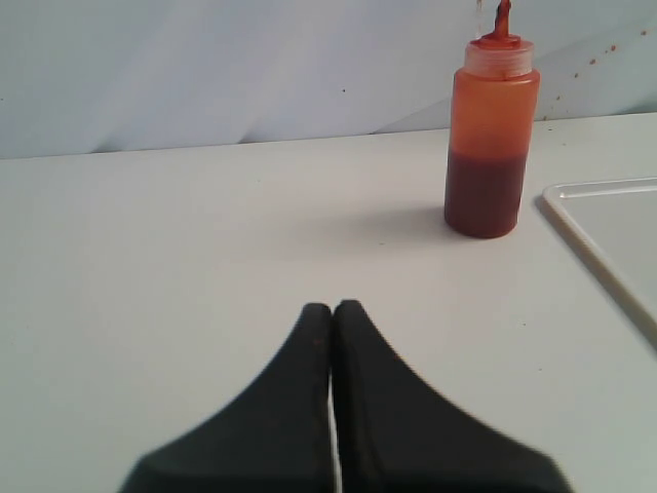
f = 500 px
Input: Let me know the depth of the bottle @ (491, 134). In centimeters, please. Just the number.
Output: 41.7
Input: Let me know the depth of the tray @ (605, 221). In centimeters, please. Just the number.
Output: 47.0
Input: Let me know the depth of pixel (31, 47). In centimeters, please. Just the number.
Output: 59.3
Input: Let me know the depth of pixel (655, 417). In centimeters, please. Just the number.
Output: 29.5
